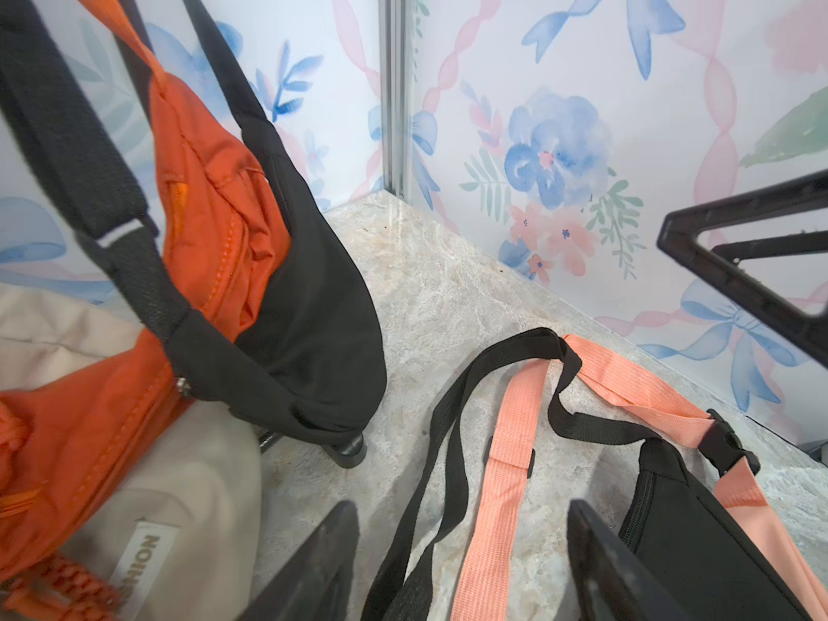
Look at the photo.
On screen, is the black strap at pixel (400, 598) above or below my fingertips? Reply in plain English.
The black strap at pixel (400, 598) appears below the fingertips in the frame.

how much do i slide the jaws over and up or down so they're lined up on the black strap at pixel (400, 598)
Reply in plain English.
Before approaching the black strap at pixel (400, 598), the arm must first move 37 millimeters to the left and 142 millimeters down.

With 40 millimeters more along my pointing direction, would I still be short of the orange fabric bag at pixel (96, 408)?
Yep.

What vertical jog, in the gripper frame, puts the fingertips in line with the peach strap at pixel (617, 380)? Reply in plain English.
For the arm to point straight at the peach strap at pixel (617, 380), its up/down shift in the gripper's own frame is 144 millimeters down.

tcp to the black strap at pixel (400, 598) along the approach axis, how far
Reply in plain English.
The along-axis distance from the fingertips to the black strap at pixel (400, 598) works out to 50 millimeters.

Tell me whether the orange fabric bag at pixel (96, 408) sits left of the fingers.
Yep.

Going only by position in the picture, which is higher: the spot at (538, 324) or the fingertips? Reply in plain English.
In the picture, the spot at (538, 324) appears higher than the fingertips.

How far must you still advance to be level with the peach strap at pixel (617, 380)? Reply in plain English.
In the gripper's forward direction, the gap from the tips to the peach strap at pixel (617, 380) measures 249 millimeters.

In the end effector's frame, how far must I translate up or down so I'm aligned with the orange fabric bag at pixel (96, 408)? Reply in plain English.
The TCP, moving up or down in gripper coordinates to center on the orange fabric bag at pixel (96, 408), needs to go 33 millimeters down.

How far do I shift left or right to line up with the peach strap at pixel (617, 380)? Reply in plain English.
I need to move sideways to line up with the peach strap at pixel (617, 380), and the move is 169 millimeters to the right.

